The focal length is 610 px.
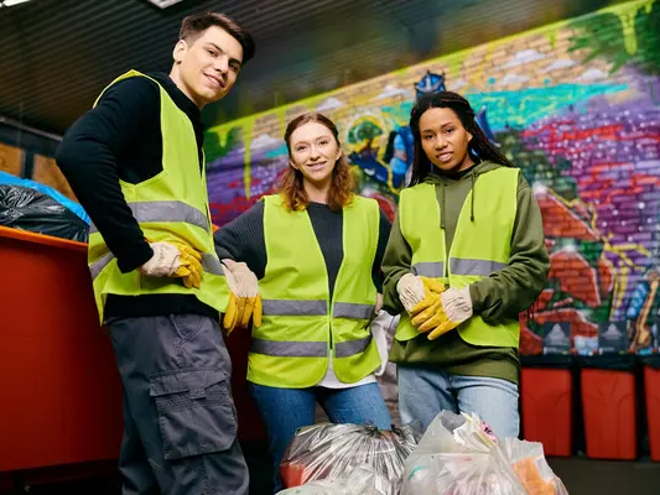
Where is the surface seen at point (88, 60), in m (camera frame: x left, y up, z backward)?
(2.24, 1.74, -5.74)

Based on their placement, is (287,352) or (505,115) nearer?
(287,352)

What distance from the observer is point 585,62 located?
5.69 m

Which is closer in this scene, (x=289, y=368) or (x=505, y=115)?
(x=289, y=368)

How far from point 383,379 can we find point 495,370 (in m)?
1.76

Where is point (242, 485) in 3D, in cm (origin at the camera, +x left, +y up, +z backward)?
(20, -55, -143)

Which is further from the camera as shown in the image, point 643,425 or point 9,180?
point 643,425

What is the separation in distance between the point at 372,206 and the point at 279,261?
0.43 meters

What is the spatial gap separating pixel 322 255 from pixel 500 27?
4.69 metres

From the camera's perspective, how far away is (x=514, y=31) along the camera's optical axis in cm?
594

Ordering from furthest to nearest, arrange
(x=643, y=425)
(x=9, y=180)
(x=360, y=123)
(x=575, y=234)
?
(x=360, y=123) > (x=575, y=234) > (x=643, y=425) > (x=9, y=180)

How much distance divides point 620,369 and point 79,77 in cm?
547

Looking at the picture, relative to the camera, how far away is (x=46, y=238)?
1.82m

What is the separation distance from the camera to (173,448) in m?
1.35

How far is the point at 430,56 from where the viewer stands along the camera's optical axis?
6.28 m

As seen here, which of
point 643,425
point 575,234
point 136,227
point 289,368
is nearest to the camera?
point 136,227

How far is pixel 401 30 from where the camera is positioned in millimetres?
5720

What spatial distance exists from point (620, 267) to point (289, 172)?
14.0 ft

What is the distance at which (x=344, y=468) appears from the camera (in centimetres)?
157

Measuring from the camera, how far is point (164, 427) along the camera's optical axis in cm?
136

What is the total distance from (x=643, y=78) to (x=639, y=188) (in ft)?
3.25

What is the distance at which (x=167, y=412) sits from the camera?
137 cm

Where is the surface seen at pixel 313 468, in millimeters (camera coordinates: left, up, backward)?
(42, -575, -1598)
